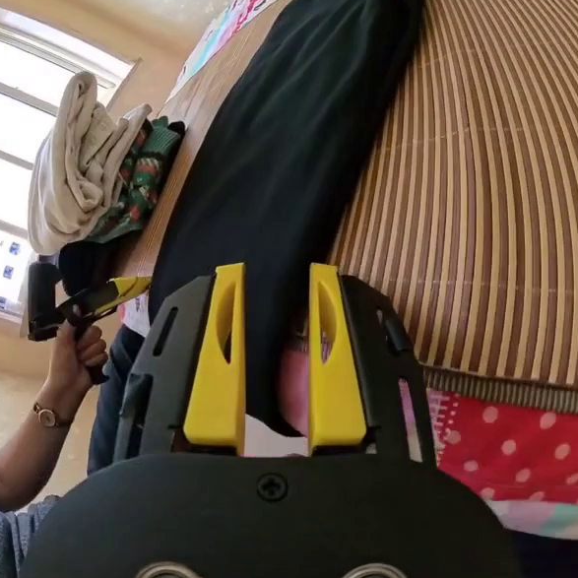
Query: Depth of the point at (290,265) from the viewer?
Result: I'd estimate 169 millimeters.
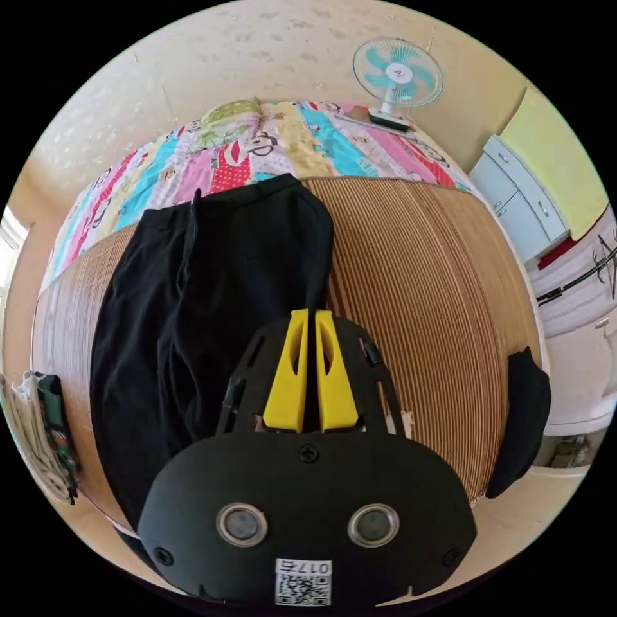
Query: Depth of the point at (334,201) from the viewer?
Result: I'd estimate 291 millimeters.
